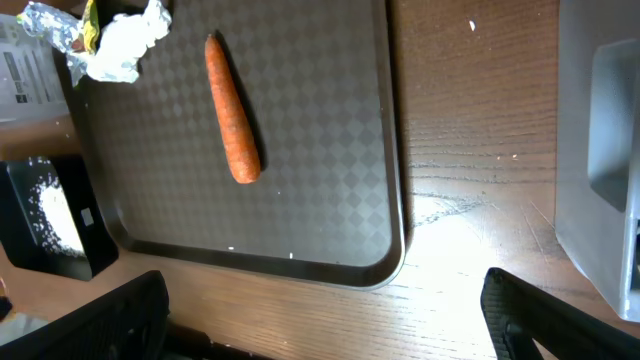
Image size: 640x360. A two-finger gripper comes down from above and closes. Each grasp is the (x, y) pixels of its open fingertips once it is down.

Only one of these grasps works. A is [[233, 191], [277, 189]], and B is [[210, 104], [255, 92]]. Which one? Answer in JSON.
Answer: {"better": "B", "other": "misses"}

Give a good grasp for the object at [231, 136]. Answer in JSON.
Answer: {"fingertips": [[212, 120], [264, 111]]}

